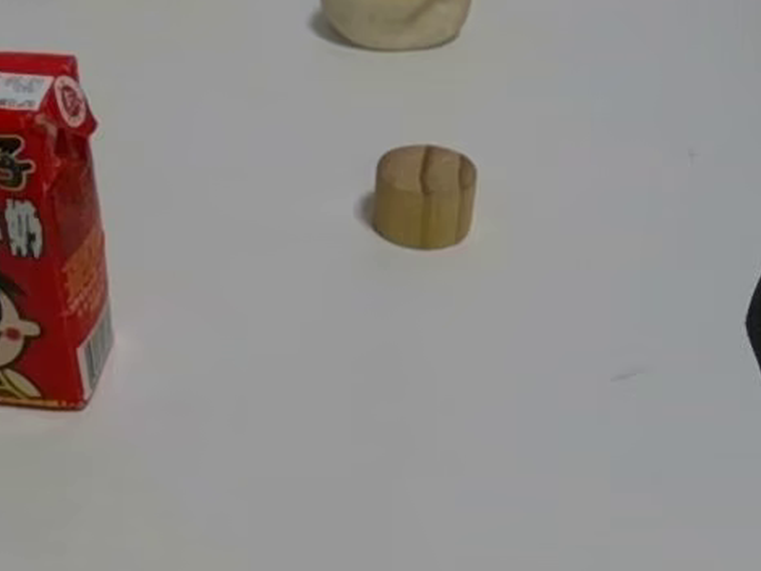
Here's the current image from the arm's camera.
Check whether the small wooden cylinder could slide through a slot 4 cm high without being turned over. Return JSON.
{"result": true}
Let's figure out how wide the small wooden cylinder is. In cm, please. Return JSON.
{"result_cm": 3.0}
